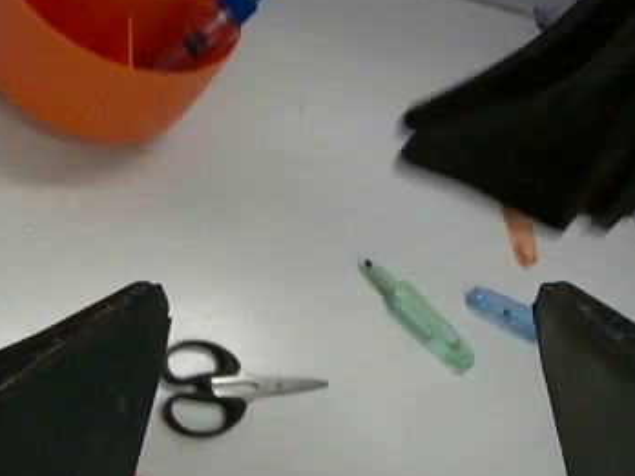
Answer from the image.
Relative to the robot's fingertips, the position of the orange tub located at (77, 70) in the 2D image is higher.
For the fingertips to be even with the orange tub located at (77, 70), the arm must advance 8.7 inches.
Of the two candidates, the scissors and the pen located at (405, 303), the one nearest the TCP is the scissors.
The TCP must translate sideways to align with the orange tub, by 6.1 inches left.
